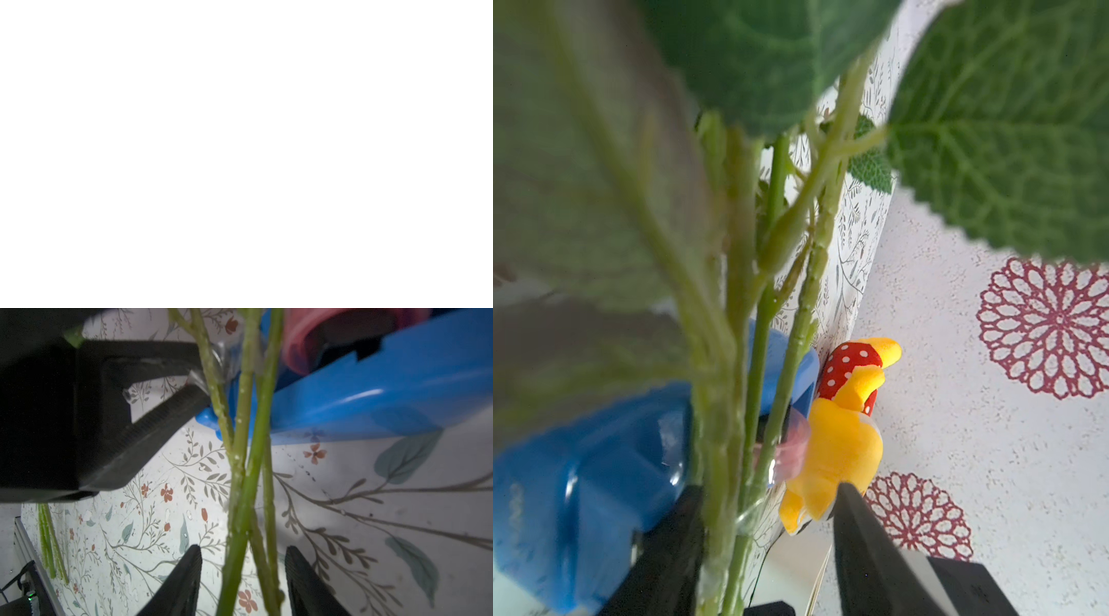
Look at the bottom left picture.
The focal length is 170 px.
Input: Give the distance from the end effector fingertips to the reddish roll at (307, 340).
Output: 9.6 cm
